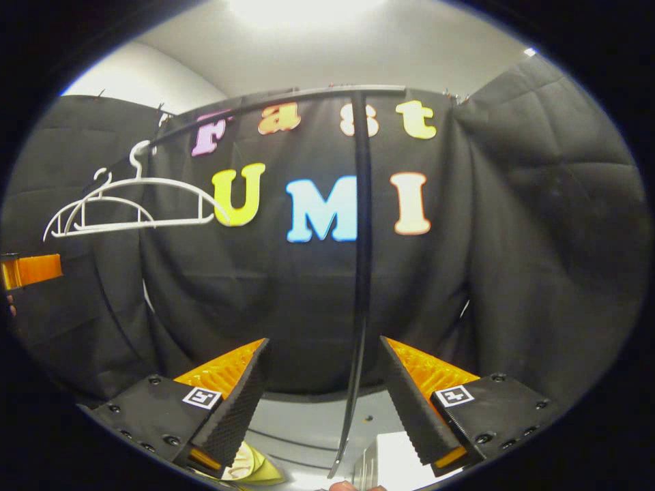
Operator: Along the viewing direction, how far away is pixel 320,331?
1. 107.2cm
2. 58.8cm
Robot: 1
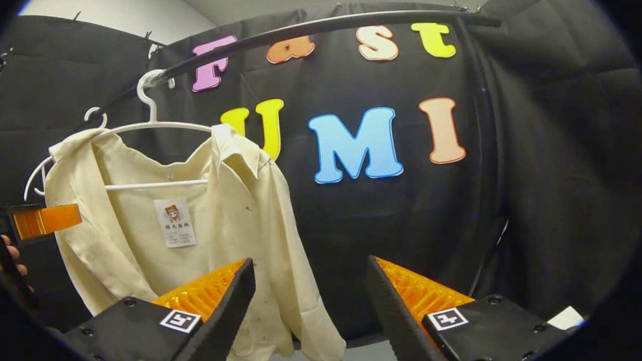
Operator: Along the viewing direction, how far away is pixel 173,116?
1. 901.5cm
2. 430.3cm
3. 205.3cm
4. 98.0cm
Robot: 4
